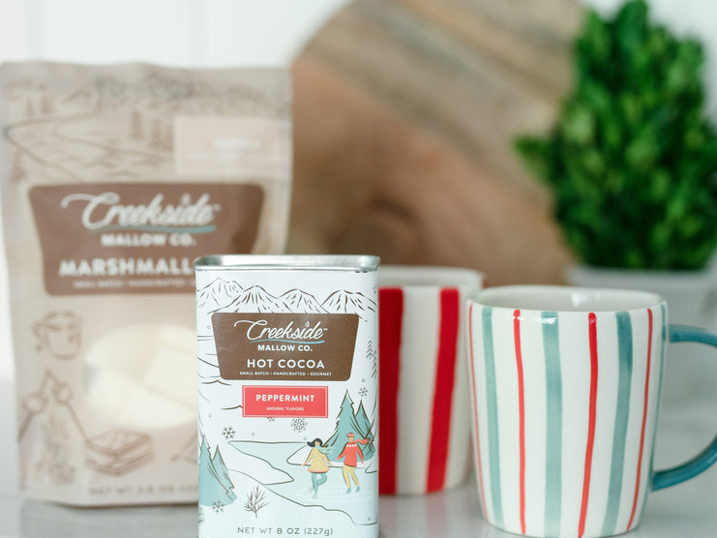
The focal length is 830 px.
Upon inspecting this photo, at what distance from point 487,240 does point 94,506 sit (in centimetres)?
50

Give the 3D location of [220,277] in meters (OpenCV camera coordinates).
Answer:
(-0.08, 0.00, 0.48)

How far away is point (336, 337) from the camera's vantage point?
0.48m

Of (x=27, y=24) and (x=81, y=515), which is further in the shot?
(x=27, y=24)

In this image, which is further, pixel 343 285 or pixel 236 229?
pixel 236 229

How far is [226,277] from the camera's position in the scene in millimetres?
483

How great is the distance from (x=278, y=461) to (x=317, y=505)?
0.04 meters

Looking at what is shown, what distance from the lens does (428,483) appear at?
0.61 m

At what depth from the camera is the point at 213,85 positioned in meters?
0.59

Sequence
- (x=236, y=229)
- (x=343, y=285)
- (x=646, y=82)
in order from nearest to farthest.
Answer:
(x=343, y=285) < (x=236, y=229) < (x=646, y=82)

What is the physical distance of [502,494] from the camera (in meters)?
0.52

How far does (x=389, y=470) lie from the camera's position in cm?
60

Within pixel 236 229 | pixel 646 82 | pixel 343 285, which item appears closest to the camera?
pixel 343 285

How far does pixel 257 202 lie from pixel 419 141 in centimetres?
34

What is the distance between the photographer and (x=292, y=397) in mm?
488

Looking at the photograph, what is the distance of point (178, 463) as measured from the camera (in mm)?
573

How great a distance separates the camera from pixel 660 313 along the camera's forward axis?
1.67ft

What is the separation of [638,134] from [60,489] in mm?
590

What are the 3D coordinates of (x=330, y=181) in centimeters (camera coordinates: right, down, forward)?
(-3, -9, 87)

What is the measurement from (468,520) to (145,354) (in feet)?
0.81

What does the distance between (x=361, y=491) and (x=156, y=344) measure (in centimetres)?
18

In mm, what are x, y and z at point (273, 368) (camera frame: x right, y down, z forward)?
(-50, 58, 485)

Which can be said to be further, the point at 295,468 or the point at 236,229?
the point at 236,229
